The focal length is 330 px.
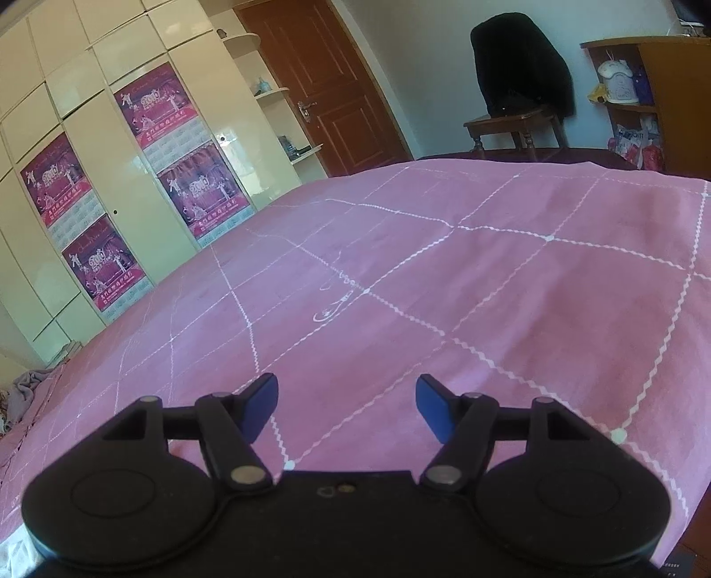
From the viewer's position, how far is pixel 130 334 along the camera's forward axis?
0.712 metres

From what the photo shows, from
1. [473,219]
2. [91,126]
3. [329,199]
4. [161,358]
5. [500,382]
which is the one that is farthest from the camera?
[91,126]

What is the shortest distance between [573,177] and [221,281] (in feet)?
2.108

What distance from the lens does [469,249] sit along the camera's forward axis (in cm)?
30.6

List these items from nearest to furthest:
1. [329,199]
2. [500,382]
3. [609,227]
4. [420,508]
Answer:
[420,508], [500,382], [609,227], [329,199]

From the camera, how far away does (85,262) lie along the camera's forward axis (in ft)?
4.842

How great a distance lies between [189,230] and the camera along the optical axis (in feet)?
5.721

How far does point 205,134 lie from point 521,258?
194.6 centimetres

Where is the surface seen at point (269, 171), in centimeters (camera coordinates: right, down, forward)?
(-49.4, -80.3, 187.4)

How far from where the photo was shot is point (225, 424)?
0.076 metres

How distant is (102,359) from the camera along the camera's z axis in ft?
2.219

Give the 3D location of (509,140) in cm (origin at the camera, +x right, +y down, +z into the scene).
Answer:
(102.7, -105.3, 177.8)

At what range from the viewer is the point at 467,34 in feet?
4.972

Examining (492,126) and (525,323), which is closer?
(525,323)

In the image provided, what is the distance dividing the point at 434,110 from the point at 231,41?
5.238 feet

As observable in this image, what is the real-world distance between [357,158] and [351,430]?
266.1cm

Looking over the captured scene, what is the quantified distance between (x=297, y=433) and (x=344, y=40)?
304.1cm

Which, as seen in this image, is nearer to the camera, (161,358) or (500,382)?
(500,382)

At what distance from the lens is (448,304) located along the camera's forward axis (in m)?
0.254

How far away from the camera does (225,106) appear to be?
1623mm

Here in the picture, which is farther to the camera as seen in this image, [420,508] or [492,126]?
[492,126]

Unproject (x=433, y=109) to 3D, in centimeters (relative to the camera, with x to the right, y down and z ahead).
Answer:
(65.1, -153.1, 223.7)

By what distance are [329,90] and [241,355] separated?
260.8cm
